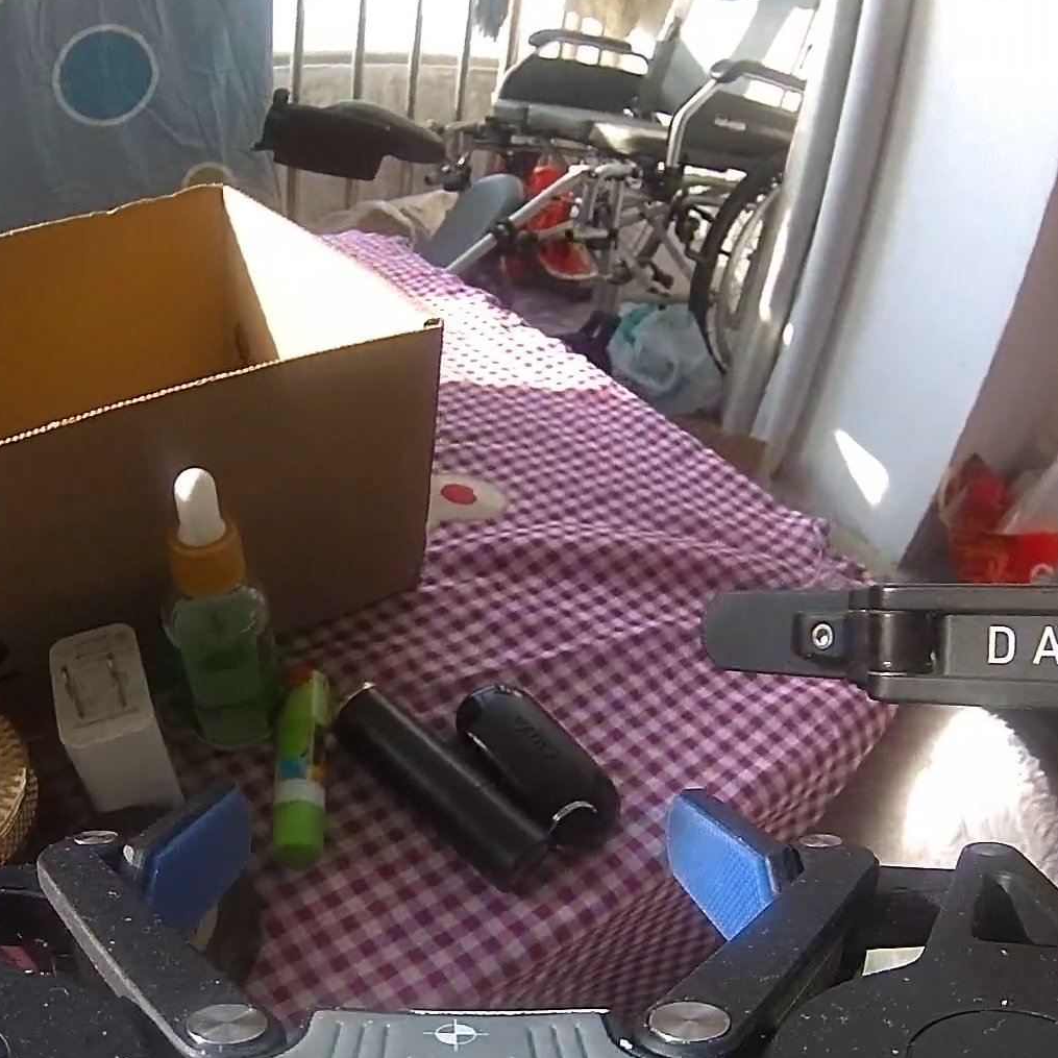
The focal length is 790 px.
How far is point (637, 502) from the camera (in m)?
0.353
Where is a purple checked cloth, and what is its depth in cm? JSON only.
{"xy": [614, 574], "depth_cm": 31.3}
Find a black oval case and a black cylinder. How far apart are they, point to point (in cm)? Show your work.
Black oval case: pixel (535, 761), depth ≈ 23.0 cm
Black cylinder: pixel (442, 792), depth ≈ 21.6 cm
Gap in the image plane ≈ 2.8 cm
Depth gap = 23.0 − 21.6 = 1.4 cm
Total distance = √(gap in the image plane² + depth gap²) = √(2.8² + 1.4²) = 3.1 cm
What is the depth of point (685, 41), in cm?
129.7
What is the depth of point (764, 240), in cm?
111.1
